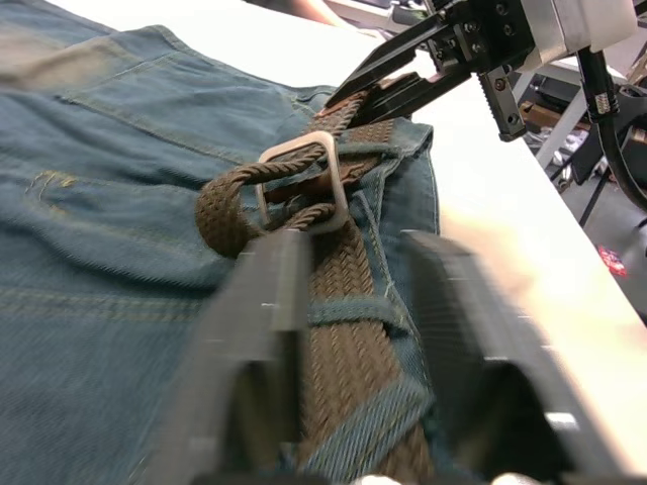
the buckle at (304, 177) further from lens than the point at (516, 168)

No.

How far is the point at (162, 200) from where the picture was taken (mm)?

218 millimeters.

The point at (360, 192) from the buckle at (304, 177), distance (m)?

0.034 meters.

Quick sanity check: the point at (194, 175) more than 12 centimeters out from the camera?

Yes.

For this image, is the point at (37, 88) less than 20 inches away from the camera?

Yes.

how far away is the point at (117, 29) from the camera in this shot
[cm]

45.6 centimeters.

